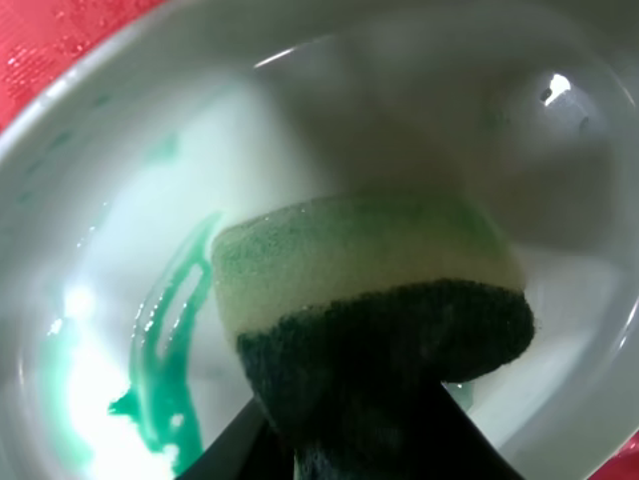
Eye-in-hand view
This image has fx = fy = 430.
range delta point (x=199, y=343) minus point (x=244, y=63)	1 in
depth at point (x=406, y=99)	3 in
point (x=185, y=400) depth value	4 in
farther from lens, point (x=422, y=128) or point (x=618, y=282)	point (x=618, y=282)
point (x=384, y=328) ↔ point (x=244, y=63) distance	2 in
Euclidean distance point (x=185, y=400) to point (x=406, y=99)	3 in
